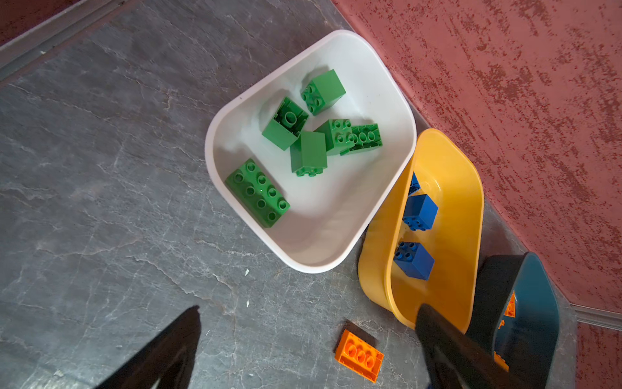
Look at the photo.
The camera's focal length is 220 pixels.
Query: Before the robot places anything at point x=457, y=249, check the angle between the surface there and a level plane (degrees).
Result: 86
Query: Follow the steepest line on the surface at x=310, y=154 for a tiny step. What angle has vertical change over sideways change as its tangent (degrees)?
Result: 2
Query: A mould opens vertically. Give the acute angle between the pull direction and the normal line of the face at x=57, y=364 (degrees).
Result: 0
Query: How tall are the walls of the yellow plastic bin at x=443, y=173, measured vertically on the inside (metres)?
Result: 0.062
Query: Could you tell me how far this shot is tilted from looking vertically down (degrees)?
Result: 29
